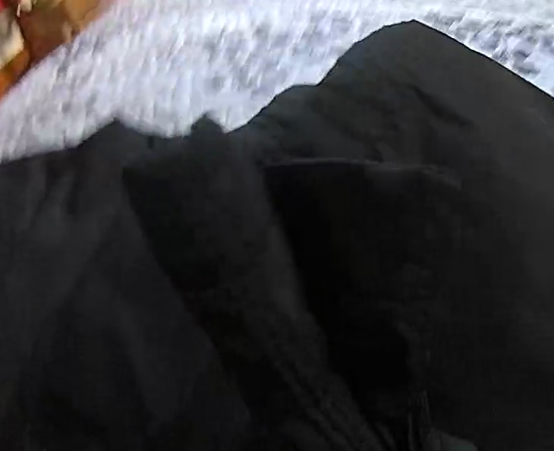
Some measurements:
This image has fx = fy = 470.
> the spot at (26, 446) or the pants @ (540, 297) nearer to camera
the pants @ (540, 297)
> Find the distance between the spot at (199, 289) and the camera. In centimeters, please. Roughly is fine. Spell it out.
nine centimetres
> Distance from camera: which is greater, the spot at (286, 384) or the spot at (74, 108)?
the spot at (74, 108)
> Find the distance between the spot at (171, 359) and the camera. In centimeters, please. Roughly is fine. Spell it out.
twenty-one centimetres
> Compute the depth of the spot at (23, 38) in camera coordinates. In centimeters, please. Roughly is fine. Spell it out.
two hundred four centimetres
